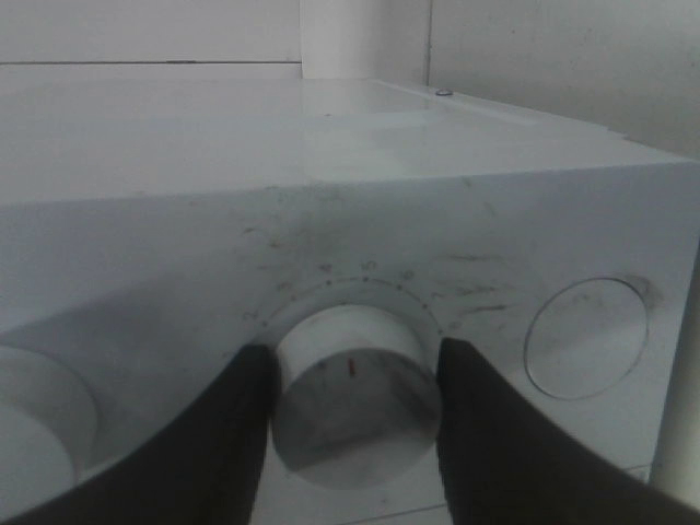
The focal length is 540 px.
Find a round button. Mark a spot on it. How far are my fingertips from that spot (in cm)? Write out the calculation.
Where the fingertips would meet: pixel (350, 383), depth ≈ 12.0 cm
Round button: pixel (586, 338), depth ≈ 14.1 cm
Ahead = object depth - fingertip depth = 14.1 - 12.0 = 2.1 cm
Right of the fingertips ≈ 6.0 cm
Down from the fingertips ≈ -0.6 cm
Distance = √(ahead² + right² + down²) = √(2.1² + 6.0² + (-0.6)²) = 6.4 cm
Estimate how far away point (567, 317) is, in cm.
13.7
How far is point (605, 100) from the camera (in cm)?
19.5
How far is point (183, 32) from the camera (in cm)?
82.8
